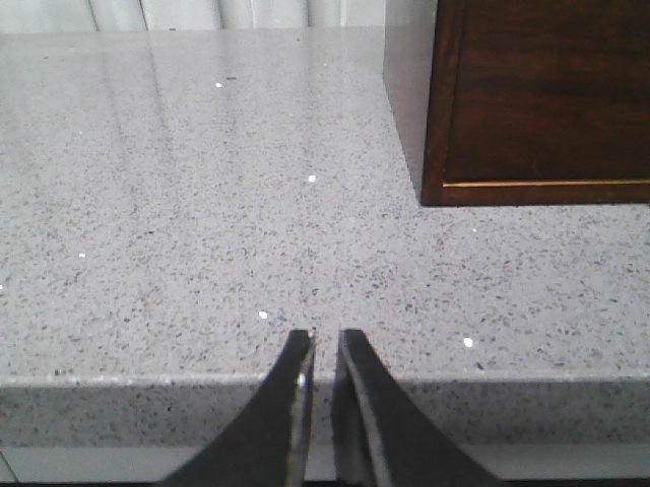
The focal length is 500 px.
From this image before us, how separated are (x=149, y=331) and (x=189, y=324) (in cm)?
1.7

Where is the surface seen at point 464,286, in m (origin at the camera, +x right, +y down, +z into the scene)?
(0.064, 0.029, 0.230)

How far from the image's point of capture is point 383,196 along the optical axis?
30.3 cm

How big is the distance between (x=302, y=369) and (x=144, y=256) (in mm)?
194

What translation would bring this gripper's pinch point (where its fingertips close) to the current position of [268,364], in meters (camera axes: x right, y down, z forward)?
(-0.022, 0.023, 0.082)

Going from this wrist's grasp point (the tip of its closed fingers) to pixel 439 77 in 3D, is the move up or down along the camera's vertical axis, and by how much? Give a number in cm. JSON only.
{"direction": "up", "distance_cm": 10.5}

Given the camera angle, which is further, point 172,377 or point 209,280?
point 209,280

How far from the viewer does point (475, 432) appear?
0.658 feet

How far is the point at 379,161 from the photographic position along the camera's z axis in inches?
13.54

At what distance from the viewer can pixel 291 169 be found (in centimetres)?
33.9

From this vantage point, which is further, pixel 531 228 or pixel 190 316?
pixel 531 228

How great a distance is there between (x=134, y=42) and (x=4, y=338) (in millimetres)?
567

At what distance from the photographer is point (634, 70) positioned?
0.241 meters

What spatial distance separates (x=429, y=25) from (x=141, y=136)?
25.1 centimetres

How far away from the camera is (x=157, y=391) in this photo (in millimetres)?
198

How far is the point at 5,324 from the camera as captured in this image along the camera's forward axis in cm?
22.5

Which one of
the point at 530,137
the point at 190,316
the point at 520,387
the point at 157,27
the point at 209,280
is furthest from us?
the point at 157,27

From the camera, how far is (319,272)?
24.4 cm

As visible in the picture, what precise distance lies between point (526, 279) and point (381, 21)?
0.610 meters

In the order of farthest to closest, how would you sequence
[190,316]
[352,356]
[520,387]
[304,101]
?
[304,101] → [190,316] → [520,387] → [352,356]

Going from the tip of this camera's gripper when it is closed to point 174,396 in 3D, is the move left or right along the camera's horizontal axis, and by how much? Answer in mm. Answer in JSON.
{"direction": "left", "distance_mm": 60}

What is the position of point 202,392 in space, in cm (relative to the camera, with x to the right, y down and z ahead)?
(-4.8, 6.6, 19.8)

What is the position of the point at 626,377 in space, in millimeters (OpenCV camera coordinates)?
(110, 57, 185)

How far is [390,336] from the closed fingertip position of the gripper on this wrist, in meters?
0.096

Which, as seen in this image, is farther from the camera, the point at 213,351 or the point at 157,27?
the point at 157,27

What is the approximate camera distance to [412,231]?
26.9cm

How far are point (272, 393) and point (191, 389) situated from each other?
0.419ft
